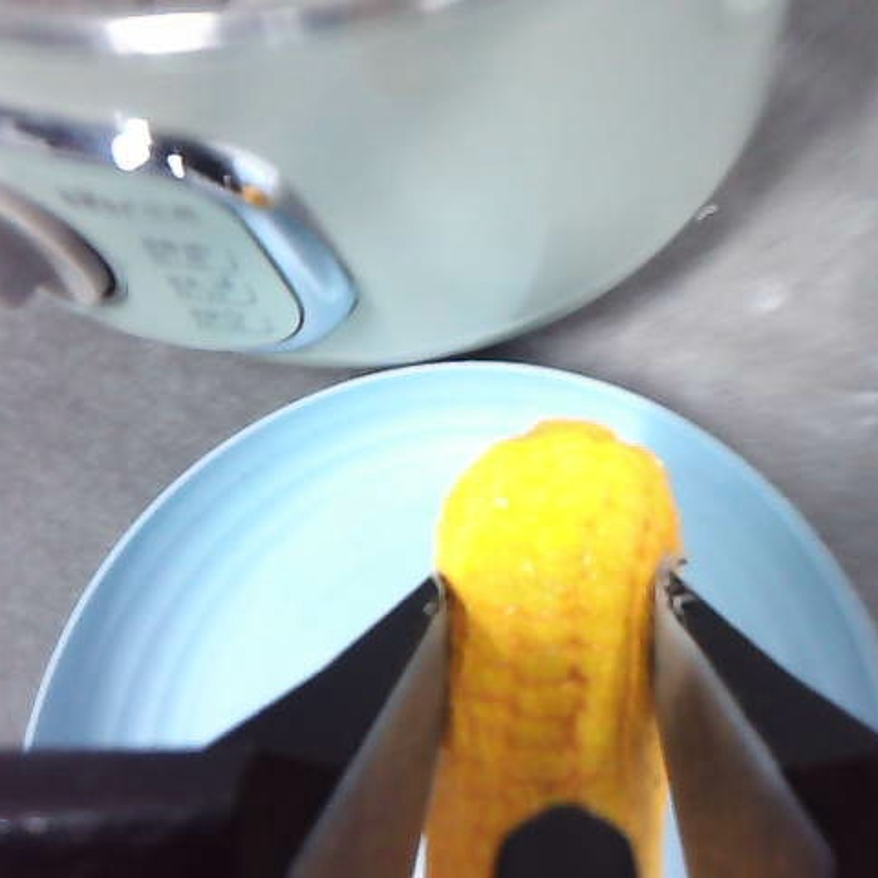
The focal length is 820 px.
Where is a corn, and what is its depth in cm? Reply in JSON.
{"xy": [560, 525], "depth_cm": 11.8}
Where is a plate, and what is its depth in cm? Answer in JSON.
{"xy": [291, 538], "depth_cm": 22.1}
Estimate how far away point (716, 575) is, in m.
0.213
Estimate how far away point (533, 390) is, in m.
0.219
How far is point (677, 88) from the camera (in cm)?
17.1
